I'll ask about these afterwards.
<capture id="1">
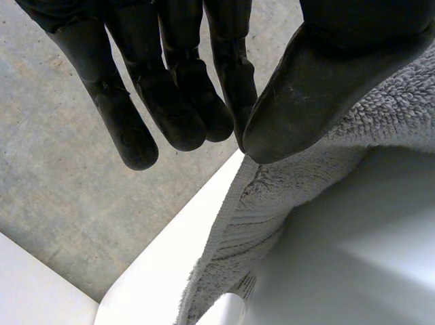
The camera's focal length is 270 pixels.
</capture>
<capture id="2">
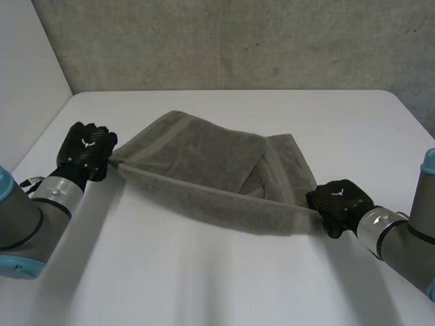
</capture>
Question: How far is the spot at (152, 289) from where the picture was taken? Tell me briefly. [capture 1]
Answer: Roughly 41.6 cm.

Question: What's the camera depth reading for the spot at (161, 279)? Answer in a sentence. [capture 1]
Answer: The spot at (161, 279) sits about 42.0 cm away.

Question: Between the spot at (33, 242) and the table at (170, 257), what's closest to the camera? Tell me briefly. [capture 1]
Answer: Should be the table at (170, 257).

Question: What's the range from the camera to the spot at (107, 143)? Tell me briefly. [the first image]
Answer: Maybe 57.9 cm.

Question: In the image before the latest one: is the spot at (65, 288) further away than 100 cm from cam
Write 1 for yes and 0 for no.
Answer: 0

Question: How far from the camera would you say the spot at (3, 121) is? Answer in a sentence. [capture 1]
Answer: It's roughly 52.1 cm from the lens.

